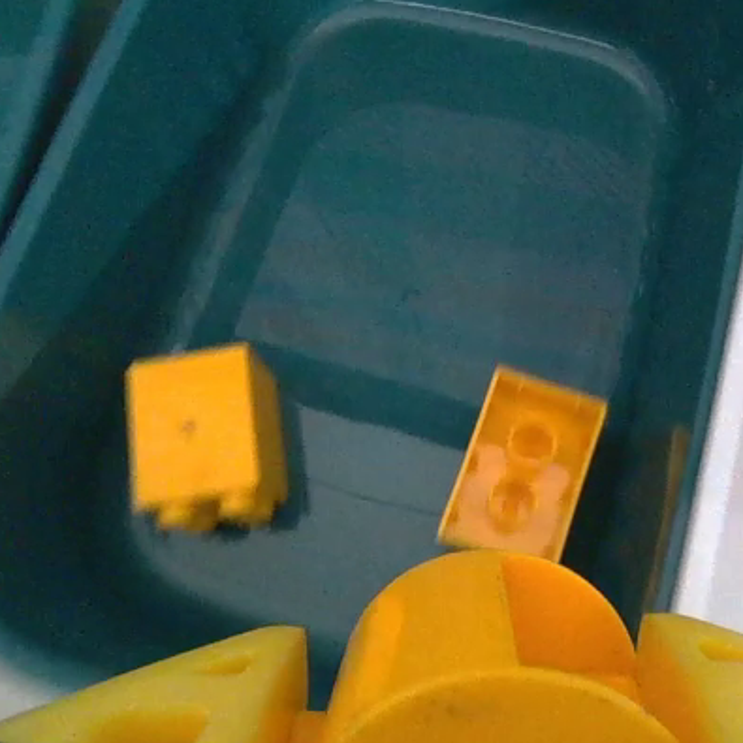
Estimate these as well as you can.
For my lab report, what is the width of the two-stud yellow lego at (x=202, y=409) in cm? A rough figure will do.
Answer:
Probably around 4 centimeters.
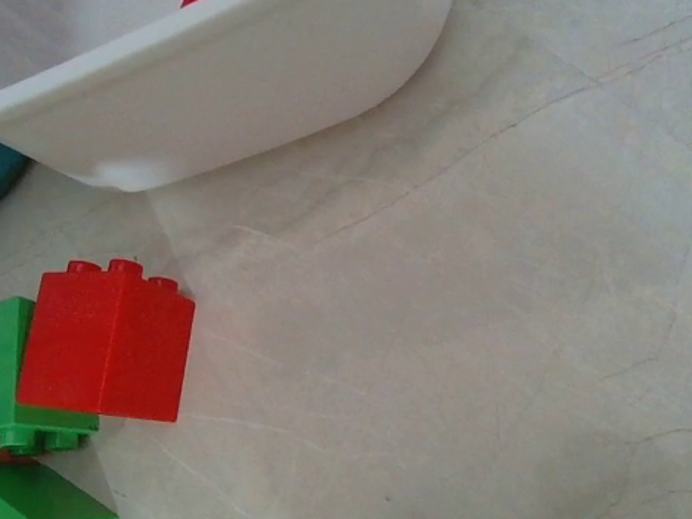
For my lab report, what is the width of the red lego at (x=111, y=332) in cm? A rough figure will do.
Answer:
Probably around 4 centimeters.
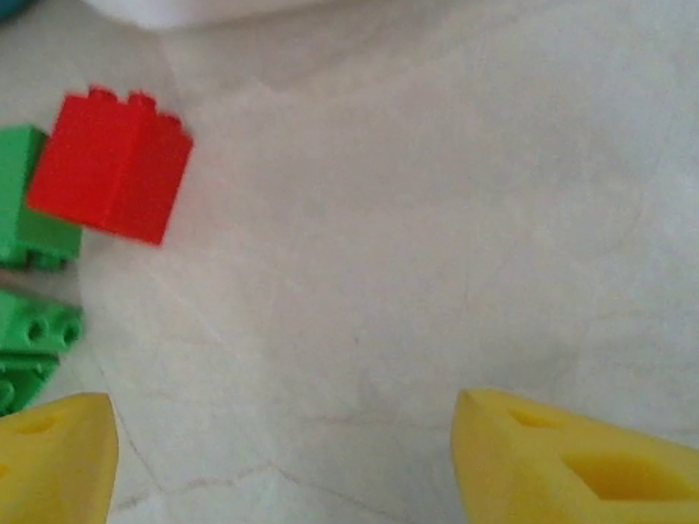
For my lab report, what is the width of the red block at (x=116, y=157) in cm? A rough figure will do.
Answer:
Probably around 4 centimeters.
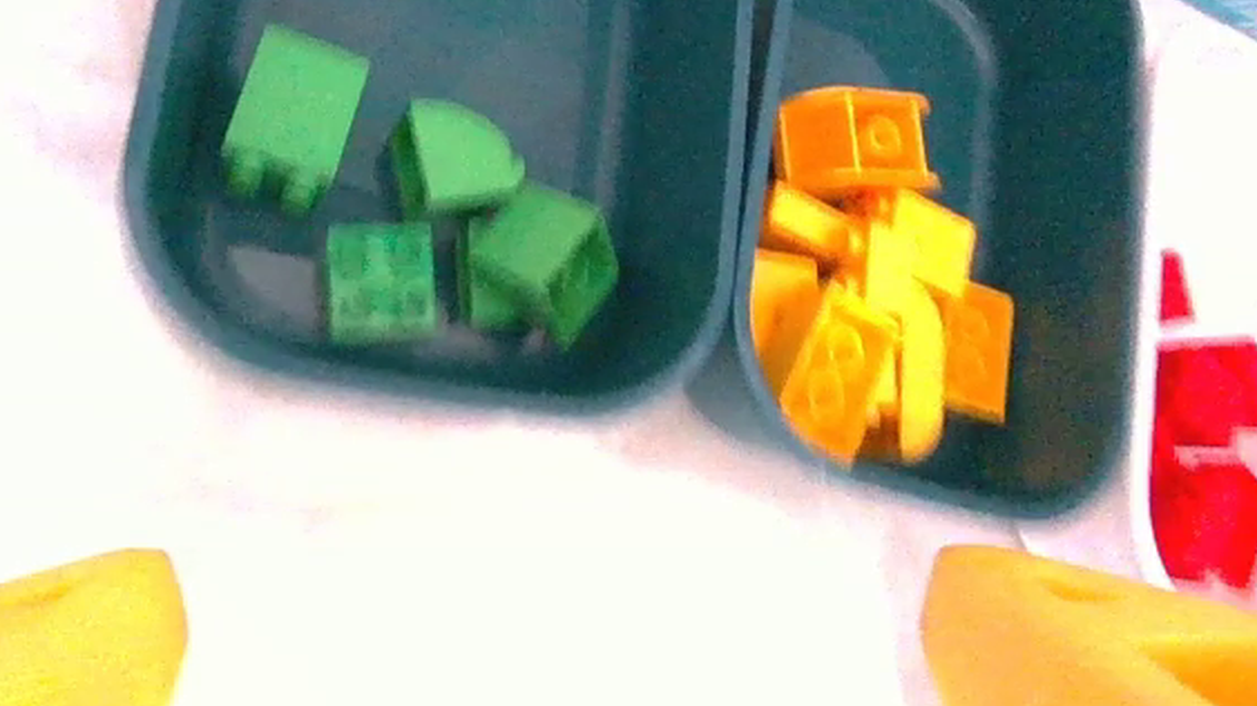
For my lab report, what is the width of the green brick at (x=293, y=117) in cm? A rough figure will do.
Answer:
Probably around 3 centimeters.
